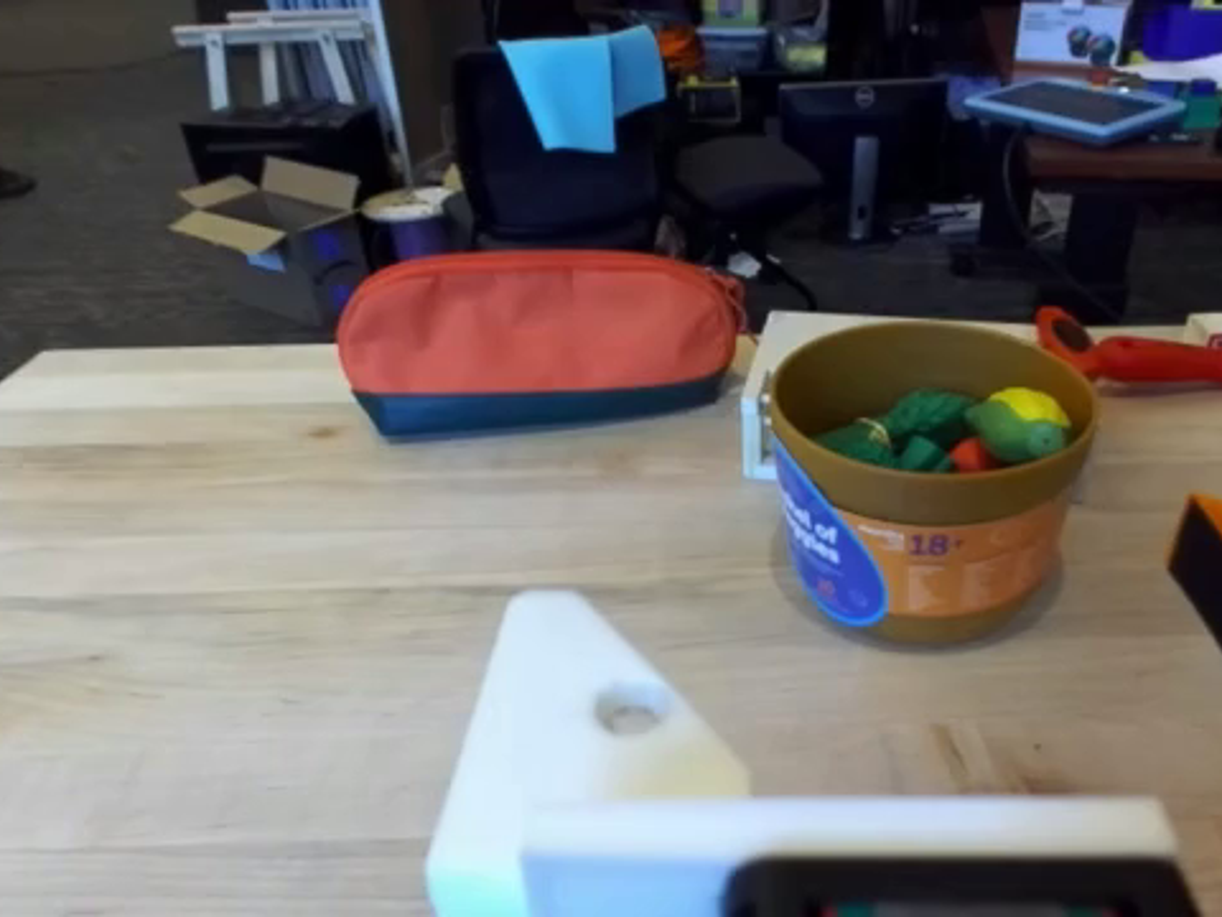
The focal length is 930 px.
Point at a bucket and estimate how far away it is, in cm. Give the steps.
Location: (922, 548)
Opposite edges: (780, 482), (1073, 482)
Apparent size = 1073 - 780 = 293 px
True size ≈ 11.8 cm
Distance from the camera = focal length * true size / apparent size = 930 * 11.8 / 293 = 37.5 cm
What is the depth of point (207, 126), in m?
2.978
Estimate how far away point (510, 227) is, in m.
2.017
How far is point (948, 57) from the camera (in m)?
3.337
